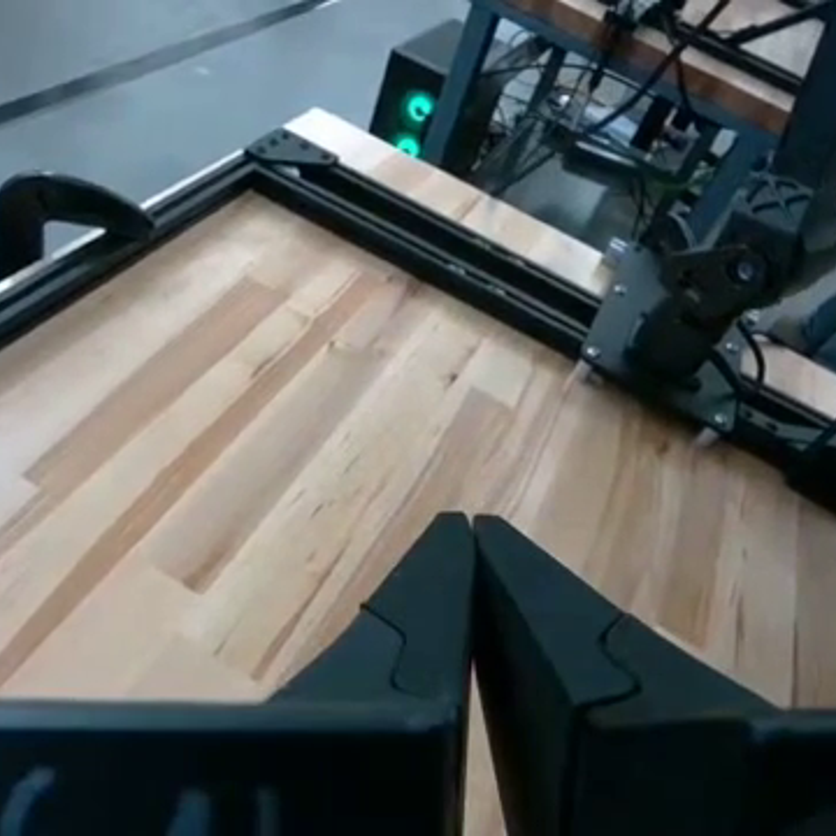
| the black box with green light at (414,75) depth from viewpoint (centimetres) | 192 |
